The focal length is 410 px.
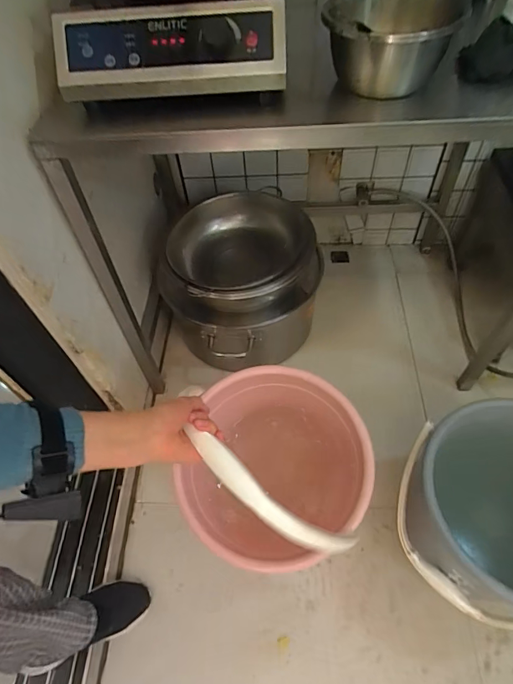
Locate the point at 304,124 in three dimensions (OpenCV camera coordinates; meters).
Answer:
(0.067, -0.303, 0.592)

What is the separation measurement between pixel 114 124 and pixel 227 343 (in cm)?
55.8

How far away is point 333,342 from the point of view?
4.393ft

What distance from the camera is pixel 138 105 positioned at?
0.618 metres

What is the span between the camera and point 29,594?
595 mm

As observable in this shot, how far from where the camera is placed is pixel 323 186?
1355 mm

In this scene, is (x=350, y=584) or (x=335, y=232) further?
(x=335, y=232)

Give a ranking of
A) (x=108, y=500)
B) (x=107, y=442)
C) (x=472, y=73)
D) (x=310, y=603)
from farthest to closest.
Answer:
(x=108, y=500), (x=310, y=603), (x=472, y=73), (x=107, y=442)

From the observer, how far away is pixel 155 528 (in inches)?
38.92

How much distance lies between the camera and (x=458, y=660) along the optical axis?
794 mm

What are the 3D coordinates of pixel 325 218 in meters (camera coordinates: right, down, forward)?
(0.233, -0.414, 1.412)

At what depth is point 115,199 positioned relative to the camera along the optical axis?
1.030m

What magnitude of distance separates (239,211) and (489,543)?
946 millimetres

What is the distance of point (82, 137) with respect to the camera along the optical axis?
60.7cm

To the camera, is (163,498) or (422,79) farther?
(163,498)

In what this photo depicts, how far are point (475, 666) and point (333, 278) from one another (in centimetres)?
111.1

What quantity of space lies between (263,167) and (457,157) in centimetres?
56.2

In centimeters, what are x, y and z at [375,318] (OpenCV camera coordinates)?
(39.1, -7.6, 136.0)

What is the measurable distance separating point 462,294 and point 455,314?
3.85 inches

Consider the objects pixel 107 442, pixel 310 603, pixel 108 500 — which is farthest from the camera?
pixel 108 500

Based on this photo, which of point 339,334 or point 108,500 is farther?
point 339,334

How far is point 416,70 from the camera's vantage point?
595mm

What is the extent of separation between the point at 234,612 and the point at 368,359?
783 mm
